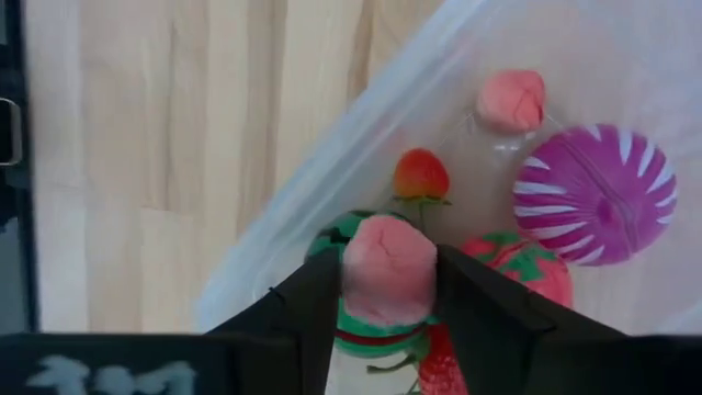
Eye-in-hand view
[request] To move the pink berry away from the middle of the image, do I slide it right or left?
[reply] right
[request] If the image is covered over from the bottom upward, is the pink berry hidden before the strawberry @ 422,177?
[reply] no
[request] If someone blew on the pink berry from the side facing away from the middle of the photo, which way would it drift in the image, right or left?
[reply] left
